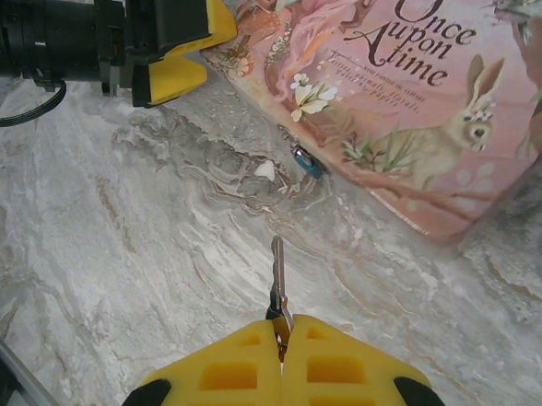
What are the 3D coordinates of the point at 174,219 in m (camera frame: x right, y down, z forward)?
(-0.097, 0.017, 0.362)

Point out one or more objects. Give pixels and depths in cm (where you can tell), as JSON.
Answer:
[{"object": "pink box", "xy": [423, 91], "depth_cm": 19.6}, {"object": "key", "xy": [276, 273]}]

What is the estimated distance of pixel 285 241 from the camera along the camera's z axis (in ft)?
0.996

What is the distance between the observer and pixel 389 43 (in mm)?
214

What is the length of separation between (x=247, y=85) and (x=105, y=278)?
0.850ft

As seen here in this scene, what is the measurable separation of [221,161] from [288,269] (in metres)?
0.130

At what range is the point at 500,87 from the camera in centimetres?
18.0

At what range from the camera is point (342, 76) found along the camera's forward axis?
8.75 inches

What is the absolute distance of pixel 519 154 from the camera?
0.167m

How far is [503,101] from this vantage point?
17.7cm

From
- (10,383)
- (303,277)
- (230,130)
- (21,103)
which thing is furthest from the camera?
(21,103)

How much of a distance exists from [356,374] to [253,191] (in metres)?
0.268

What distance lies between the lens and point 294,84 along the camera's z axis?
237mm

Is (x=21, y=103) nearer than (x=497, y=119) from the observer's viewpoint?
No

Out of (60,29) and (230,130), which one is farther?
(230,130)

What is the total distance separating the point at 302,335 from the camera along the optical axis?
0.081m

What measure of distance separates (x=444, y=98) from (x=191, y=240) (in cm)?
24.8

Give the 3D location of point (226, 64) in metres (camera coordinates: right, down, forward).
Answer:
(-0.034, -0.105, 0.272)
